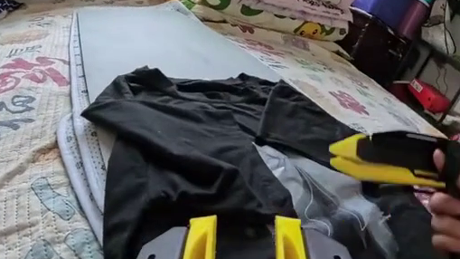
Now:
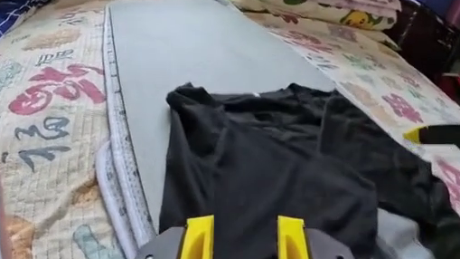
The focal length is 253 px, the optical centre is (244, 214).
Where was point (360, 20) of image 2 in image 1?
[313, 31]
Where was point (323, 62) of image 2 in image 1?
[274, 63]
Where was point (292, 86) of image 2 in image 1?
[241, 75]
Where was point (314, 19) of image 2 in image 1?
[270, 29]
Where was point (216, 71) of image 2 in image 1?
[172, 63]
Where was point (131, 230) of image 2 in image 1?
[86, 179]
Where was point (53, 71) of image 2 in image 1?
[23, 61]
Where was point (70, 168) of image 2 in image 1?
[32, 136]
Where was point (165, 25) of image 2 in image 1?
[128, 28]
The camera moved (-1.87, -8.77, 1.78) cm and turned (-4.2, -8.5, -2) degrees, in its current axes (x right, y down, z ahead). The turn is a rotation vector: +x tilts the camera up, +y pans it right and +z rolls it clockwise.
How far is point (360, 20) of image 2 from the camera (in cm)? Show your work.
Match in image 1: (313, 31)
Lens distortion: too large to triangulate
Depth by eye ≈ 108.1 cm
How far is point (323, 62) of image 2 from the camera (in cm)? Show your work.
Match in image 1: (274, 63)
Lens distortion: too large to triangulate
Depth by eye ≈ 70.2 cm
